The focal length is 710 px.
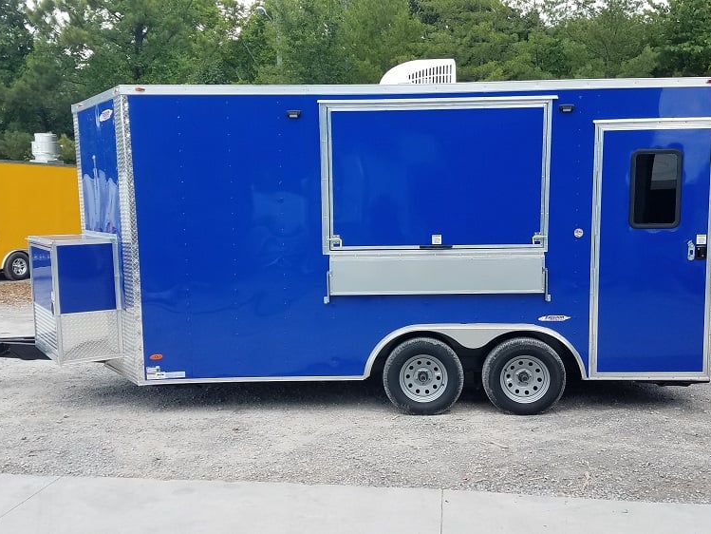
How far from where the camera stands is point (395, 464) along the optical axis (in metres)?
5.04

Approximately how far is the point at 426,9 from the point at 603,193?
2098 cm

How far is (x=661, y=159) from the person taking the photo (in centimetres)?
570

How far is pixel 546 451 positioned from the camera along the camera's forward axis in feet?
17.1

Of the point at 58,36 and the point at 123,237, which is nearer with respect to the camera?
the point at 123,237

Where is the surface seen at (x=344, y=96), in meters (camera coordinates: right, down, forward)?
(-0.09, -1.41, 5.85)

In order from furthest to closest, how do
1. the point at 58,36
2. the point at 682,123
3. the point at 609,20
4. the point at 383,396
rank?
1. the point at 58,36
2. the point at 609,20
3. the point at 383,396
4. the point at 682,123

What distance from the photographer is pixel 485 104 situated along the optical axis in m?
5.80

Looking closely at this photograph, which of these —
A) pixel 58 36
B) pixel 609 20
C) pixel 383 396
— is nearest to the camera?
pixel 383 396

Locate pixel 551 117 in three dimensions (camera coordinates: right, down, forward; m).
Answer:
(1.60, -1.23, 5.75)

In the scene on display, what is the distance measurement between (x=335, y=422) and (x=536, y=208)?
2.47 metres

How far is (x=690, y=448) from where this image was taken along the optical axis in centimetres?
526

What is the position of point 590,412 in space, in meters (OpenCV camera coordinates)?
(2.06, 1.28, 6.12)

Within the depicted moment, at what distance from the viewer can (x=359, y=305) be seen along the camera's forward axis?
6002mm

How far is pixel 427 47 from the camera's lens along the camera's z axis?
19694mm

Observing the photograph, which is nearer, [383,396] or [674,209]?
[674,209]

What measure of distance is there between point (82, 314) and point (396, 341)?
271 centimetres

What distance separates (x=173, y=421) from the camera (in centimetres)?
614

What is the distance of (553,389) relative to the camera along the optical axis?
19.6 ft

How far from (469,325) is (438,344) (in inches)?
12.3

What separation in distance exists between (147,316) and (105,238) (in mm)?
848

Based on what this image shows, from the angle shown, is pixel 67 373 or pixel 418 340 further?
pixel 67 373

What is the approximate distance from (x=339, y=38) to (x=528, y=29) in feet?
29.9
